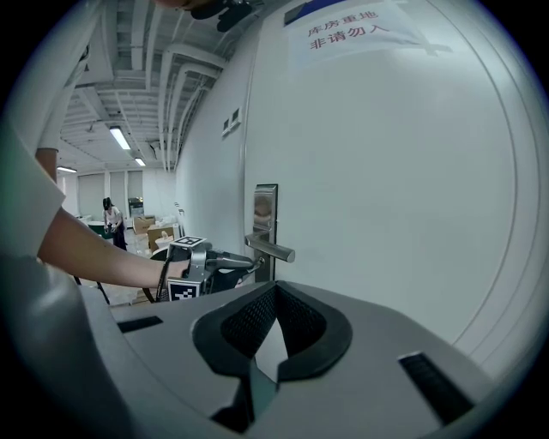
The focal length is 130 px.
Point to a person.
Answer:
(110, 219)

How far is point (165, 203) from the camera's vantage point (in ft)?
12.57

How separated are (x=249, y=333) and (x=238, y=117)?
2.270 feet

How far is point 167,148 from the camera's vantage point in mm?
2209

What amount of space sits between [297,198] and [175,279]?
0.27 m

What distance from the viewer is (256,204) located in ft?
1.05

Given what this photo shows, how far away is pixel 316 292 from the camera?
0.08 metres

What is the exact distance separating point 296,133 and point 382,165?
17.1 centimetres

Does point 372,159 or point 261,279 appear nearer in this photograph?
point 372,159

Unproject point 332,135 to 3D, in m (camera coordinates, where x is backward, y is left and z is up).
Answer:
(-0.191, -0.097, 0.141)

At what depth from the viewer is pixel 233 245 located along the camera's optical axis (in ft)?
2.05

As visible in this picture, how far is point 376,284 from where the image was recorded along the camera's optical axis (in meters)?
0.17

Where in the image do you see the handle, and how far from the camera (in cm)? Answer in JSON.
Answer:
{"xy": [274, 249], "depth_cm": 22.6}

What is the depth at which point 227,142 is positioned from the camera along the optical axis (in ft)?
1.99

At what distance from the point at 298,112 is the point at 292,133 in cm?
4.7

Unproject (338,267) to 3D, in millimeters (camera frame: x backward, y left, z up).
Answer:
(-209, -112, -90)

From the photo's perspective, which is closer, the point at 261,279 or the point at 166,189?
the point at 261,279

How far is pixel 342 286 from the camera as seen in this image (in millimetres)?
204

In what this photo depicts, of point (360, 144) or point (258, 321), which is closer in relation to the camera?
point (258, 321)

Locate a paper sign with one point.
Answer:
(356,35)
